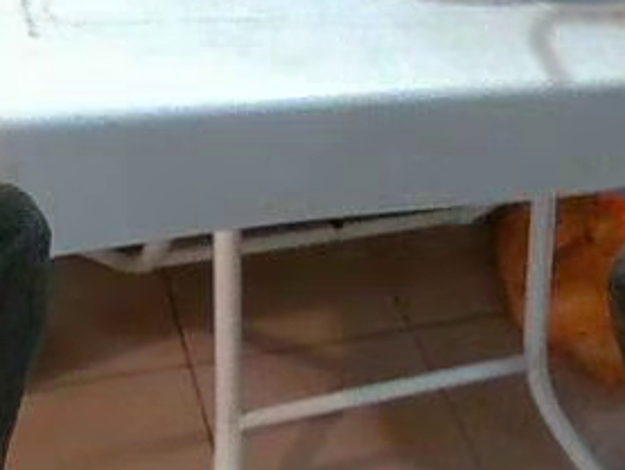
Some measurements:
Depth-wise, point x=456, y=68 exceeds point x=30, y=89 by 4 cm.
Comparing how far point x=229, y=143 and point x=222, y=434 are from the camera, the nearer is point x=229, y=143.
The Euclidean distance from point x=229, y=143 to point x=222, y=434 measures 63 cm.
